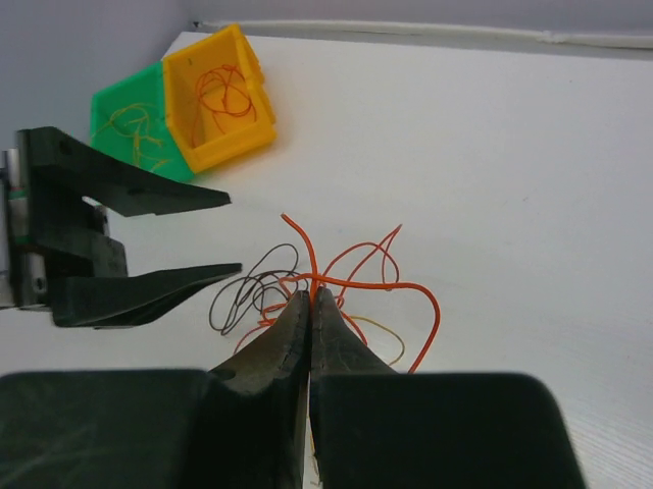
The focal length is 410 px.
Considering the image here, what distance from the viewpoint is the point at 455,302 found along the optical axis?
14.57 inches

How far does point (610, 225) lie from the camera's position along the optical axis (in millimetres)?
357

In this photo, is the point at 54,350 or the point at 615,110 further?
the point at 54,350

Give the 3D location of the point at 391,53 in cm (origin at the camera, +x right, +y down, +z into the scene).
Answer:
(8.5, -26.1, 53.9)

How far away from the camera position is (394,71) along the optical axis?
20.58 inches

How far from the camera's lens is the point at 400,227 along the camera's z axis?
42.1 centimetres

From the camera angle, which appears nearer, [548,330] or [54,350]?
[548,330]

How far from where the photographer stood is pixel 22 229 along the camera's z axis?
7.24 inches

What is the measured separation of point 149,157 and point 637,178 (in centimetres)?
57.4

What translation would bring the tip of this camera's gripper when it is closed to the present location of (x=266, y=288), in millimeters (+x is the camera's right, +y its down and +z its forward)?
(-61, 26, 288)

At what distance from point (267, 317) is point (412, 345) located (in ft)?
0.499

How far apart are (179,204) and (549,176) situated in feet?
1.130

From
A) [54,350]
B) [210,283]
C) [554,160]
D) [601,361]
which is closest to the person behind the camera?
[210,283]

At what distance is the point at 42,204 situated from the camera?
0.636ft

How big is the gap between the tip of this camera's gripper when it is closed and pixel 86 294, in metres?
0.124

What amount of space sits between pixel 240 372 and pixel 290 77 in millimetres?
575

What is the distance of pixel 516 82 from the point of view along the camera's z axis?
0.456 meters

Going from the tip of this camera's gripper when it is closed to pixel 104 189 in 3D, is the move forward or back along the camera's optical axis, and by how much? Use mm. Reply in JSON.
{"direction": "forward", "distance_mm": 77}

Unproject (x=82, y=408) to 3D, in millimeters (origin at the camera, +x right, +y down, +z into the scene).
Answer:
(-20, 13, 32)

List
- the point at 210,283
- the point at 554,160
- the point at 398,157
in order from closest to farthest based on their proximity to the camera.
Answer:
the point at 210,283 < the point at 554,160 < the point at 398,157

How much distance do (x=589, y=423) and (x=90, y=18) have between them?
2.673 ft

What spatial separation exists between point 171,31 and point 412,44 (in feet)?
1.540

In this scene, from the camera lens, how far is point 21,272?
0.185 metres

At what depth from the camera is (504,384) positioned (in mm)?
33

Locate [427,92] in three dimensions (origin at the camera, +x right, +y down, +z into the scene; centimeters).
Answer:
(12.0, -19.0, 49.1)

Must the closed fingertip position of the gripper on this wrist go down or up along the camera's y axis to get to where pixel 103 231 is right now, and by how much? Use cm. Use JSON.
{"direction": "up", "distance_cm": 2.8}
